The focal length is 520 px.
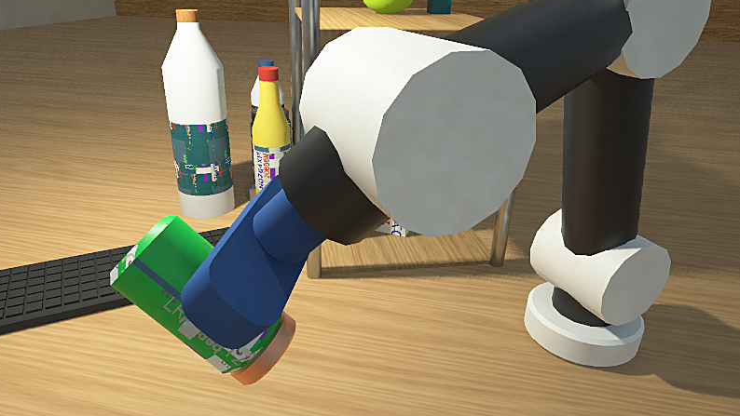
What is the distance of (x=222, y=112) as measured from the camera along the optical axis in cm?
78.3

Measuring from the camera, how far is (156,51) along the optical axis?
7.822ft

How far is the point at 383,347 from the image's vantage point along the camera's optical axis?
558 millimetres

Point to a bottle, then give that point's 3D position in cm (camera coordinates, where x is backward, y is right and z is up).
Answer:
(268, 128), at (-78.9, -15.5, 12.2)

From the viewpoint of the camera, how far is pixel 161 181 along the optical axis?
3.143 feet

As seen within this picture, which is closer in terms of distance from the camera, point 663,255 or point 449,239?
point 663,255

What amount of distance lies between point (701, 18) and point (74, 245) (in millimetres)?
780

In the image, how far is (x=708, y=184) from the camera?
1.037 metres

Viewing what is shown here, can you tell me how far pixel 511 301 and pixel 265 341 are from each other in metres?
0.381

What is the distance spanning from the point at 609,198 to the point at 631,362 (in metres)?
0.196

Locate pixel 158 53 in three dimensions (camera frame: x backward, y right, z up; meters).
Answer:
(-2.337, -0.965, 0.707)

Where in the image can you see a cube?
(439, 3)

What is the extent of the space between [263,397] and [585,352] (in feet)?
1.072

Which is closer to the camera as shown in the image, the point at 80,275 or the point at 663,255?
the point at 663,255

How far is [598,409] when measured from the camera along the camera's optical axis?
492mm

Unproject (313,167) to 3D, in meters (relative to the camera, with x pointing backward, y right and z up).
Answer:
(-0.275, -0.030, 0.022)

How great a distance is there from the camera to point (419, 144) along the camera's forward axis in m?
0.233

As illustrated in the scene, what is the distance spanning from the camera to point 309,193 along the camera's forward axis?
278 millimetres

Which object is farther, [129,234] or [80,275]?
[129,234]
